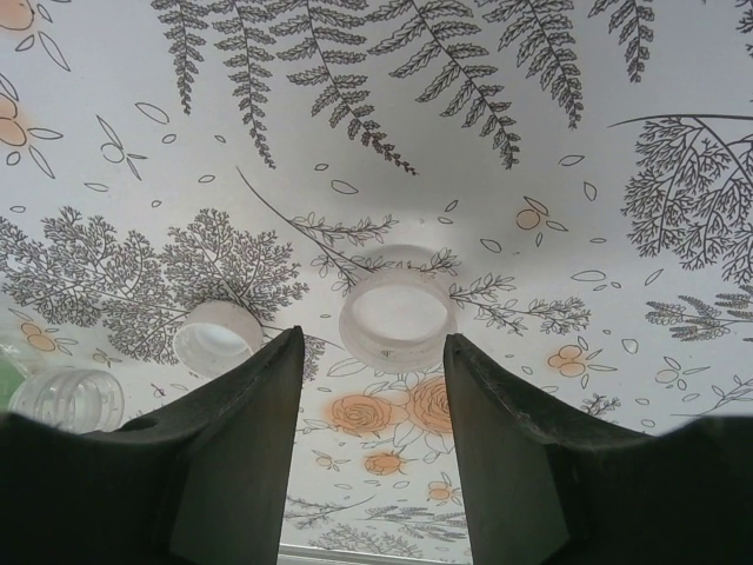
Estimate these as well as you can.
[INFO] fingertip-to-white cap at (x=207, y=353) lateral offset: 3 inches to the left
